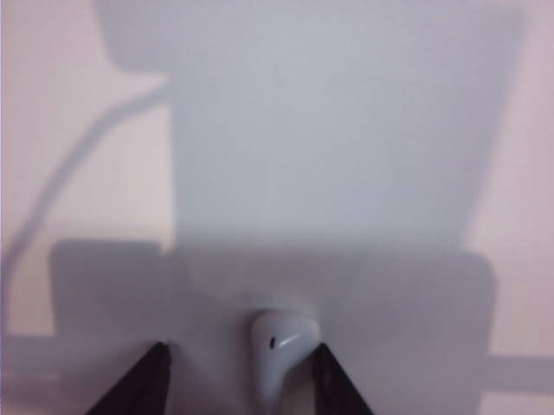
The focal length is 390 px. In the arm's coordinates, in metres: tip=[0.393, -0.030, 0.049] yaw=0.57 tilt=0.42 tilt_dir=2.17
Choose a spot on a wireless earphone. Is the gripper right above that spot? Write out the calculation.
Wireless earphone: at (281, 347)
Going straight down, the gripper lands at: (246, 352)
Error right in the image ≈ 0.009 m
Error up in the image ≈ 0.003 m
Image right, in the arm's axes = (cos(yaw), sin(yaw)) = (cos(0.57), sin(0.57)) = (0.842, 0.540)
Image up, in the arm's axes = (-sin(yaw), cos(yaw)) = (-0.540, 0.842)
Move = error right · image right + error up · image up = 0.009 · (0.842, 0.540) + 0.003 · (-0.540, 0.842) = (0.006, 0.007) m
Goal = tip + move = (0.393, -0.030) + (0.006, 0.007) = (0.399, -0.023) m
Distance to move = √(0.006² + 0.007²) = 0.009 m
Lined up (within 0.02 m)? 0.009 < 0.02, so yes
